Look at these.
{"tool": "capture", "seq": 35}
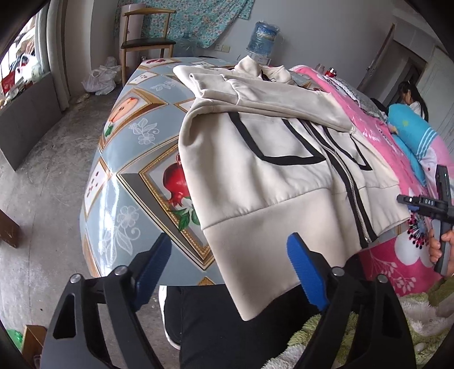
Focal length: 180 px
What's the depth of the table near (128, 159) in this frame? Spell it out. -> eighteen centimetres
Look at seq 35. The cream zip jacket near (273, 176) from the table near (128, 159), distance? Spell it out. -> seventeen centimetres
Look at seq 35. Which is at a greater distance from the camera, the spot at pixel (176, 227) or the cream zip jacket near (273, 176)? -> the cream zip jacket near (273, 176)
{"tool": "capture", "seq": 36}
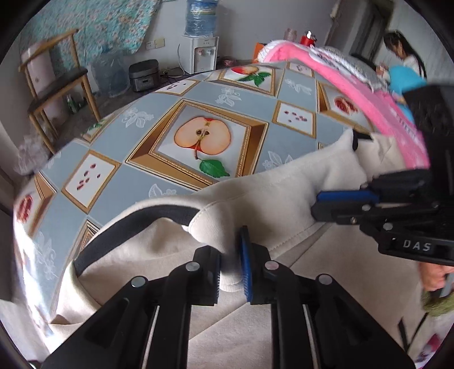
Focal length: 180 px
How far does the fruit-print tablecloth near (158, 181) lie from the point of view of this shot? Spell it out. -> seventeen centimetres
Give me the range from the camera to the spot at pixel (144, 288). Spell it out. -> six centimetres
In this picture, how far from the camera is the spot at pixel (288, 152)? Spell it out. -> twenty-one centimetres
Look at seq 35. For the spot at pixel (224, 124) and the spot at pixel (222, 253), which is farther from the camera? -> the spot at pixel (224, 124)
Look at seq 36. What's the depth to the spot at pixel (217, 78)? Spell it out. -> twenty-nine centimetres
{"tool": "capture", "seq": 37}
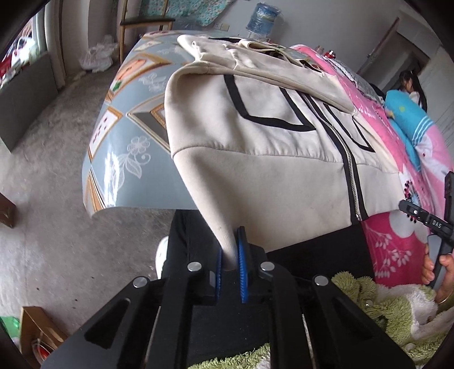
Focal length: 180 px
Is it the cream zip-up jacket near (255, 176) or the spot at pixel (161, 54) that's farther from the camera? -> the spot at pixel (161, 54)
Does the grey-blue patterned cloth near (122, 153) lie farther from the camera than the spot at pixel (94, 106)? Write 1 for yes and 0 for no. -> 0
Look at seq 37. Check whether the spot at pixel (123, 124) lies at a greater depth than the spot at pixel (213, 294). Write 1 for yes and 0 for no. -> 1
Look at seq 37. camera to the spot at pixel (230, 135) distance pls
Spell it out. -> sixteen centimetres
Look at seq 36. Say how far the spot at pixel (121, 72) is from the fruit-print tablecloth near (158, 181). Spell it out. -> one hundred forty-five centimetres
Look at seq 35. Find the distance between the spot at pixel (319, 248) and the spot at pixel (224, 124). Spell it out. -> twenty centimetres
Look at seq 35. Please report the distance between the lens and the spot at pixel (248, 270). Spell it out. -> fourteen centimetres
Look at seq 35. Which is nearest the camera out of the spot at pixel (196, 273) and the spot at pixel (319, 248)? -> the spot at pixel (196, 273)
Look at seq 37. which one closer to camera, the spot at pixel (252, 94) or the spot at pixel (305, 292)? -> the spot at pixel (305, 292)
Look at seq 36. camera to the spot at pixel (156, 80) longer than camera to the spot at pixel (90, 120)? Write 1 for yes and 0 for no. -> 1
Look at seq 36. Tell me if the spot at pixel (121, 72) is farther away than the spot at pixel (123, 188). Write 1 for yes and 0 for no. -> 1
